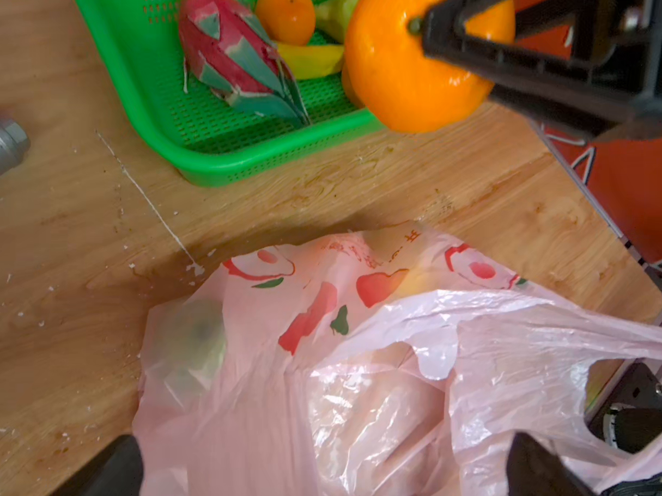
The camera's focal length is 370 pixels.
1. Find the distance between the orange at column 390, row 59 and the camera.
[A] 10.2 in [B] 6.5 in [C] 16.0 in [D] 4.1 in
[B]
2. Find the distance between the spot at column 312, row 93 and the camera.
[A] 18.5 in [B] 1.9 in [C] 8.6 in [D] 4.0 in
[A]
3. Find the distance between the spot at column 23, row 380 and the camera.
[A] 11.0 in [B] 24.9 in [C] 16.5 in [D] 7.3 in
[A]
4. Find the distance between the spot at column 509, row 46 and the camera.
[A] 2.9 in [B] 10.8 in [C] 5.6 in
[C]
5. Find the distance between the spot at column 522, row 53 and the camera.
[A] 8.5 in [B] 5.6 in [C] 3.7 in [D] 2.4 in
[B]
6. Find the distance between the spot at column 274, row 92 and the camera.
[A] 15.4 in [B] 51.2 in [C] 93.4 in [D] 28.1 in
[A]
